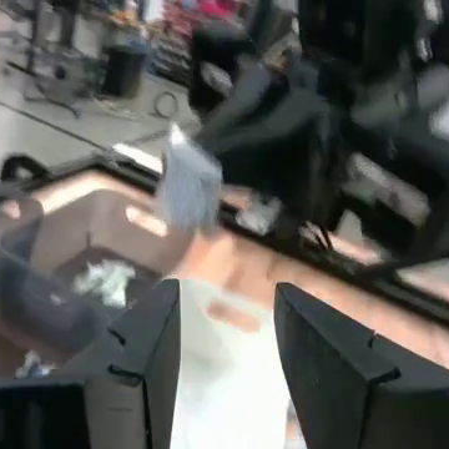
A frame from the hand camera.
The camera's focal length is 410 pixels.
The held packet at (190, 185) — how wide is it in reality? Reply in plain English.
My estimate is 0.028m.

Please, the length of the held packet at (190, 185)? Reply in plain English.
Roughly 0.040m.

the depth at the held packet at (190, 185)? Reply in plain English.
0.180m.

